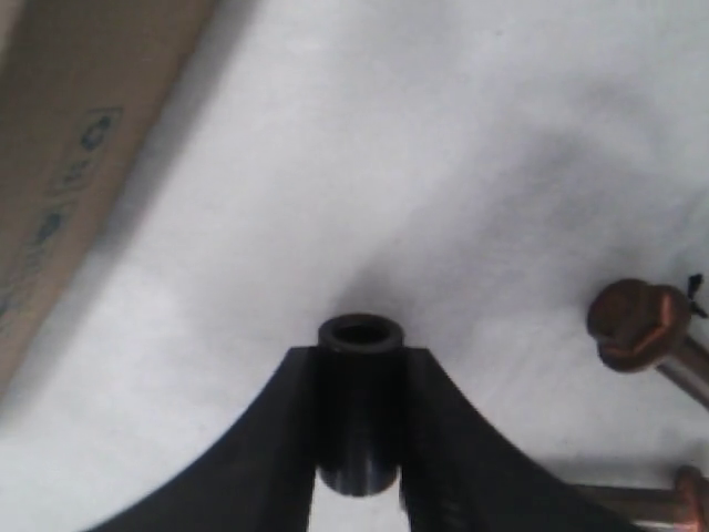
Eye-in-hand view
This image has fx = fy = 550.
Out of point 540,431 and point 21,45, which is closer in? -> point 21,45
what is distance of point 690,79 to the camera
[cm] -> 10.2
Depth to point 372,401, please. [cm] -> 10.3
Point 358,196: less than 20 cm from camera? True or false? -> true
